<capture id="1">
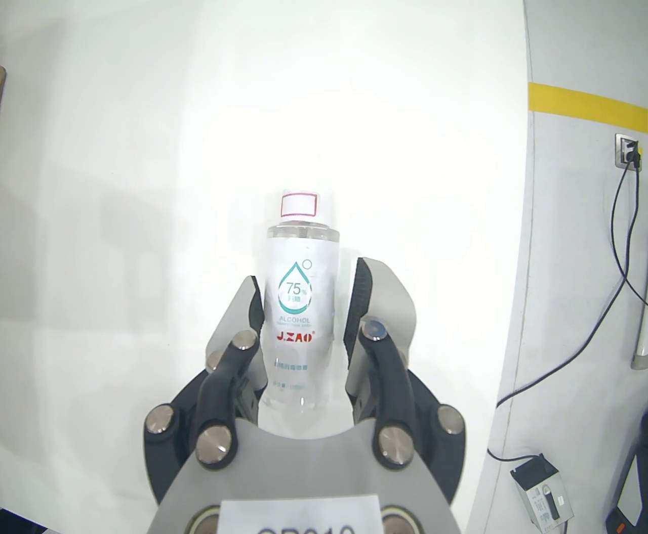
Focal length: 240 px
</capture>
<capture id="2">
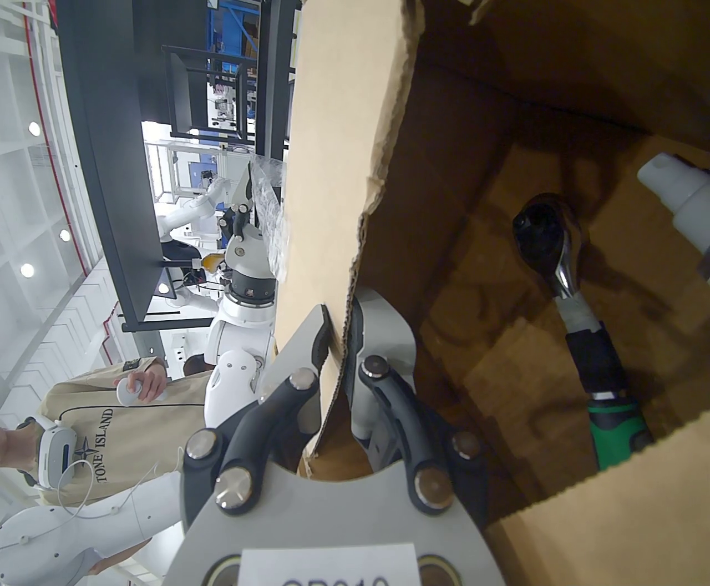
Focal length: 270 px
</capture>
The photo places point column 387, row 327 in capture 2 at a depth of 9.3 cm.
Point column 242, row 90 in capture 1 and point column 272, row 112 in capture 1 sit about 2.9 cm from each other.
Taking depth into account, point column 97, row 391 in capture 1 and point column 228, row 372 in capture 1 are 19.2 cm apart.
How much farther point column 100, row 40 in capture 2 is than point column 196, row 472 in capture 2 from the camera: 37.3 cm.
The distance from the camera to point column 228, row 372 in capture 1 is 7.4 cm.
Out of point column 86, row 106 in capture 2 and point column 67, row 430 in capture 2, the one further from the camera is point column 67, row 430 in capture 2.
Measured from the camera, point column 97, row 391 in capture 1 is 17.9 cm away.
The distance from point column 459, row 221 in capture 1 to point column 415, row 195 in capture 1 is 3.6 cm.
